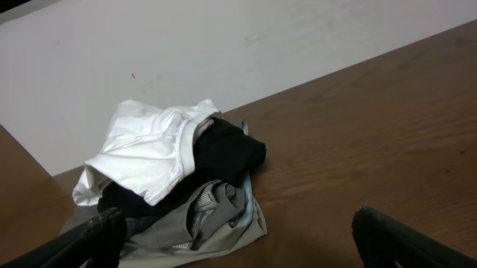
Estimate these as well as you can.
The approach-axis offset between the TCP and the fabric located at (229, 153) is 0.197 meters.
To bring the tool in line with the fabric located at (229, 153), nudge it left.
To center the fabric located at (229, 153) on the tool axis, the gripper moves 0.014 meters to the left and 0.087 meters down.
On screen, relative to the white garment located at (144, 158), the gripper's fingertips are lower.
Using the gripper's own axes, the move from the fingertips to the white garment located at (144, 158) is 0.109 meters to the left, 0.076 meters down and 0.167 meters forward.
